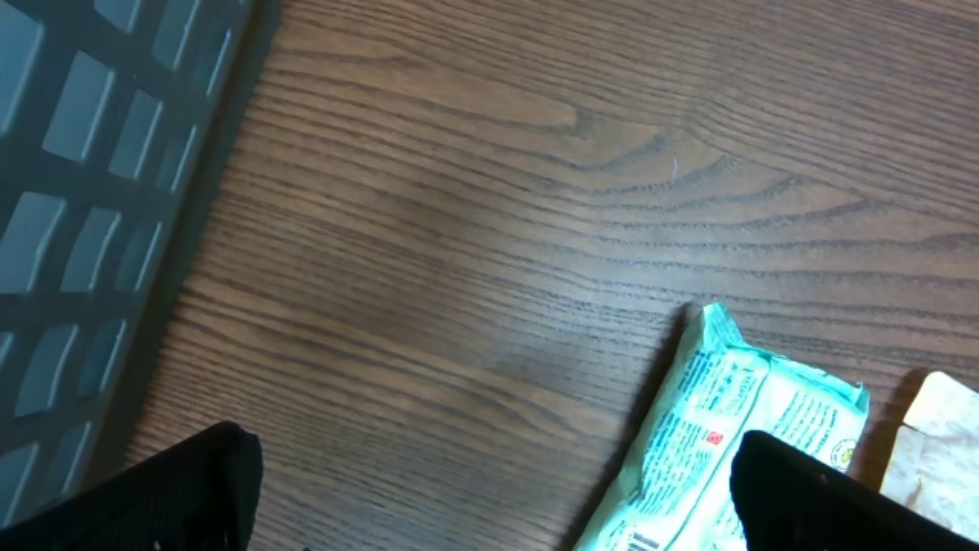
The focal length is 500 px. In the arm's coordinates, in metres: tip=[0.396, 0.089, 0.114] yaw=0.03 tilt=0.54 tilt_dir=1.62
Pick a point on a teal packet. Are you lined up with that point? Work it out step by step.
Teal packet: at (736, 389)
Going straight down, the gripper lands at: (492, 379)
Gap right in the image ≈ 0.091 m
Gap up in the image ≈ 0.000 m
Image right, in the arm's axes = (cos(yaw), sin(yaw)) = (cos(0.03), sin(0.03)) = (1.000, 0.030)
Image up, in the arm's axes = (-sin(yaw), cos(yaw)) = (-0.030, 1.000)
Move = gap right * image right + gap up * image up = 0.091 * (1.000, 0.030) + 0.000 * (-0.030, 1.000) = (0.091, 0.003) m
New position = tip + move = (0.396, 0.089) + (0.091, 0.003) = (0.487, 0.092) m
Length of the move = sqrt(0.091^2 + 0.003^2) = 0.091 m
Lined up (within 0.02 m)? 0.091 >= 0.02, so no
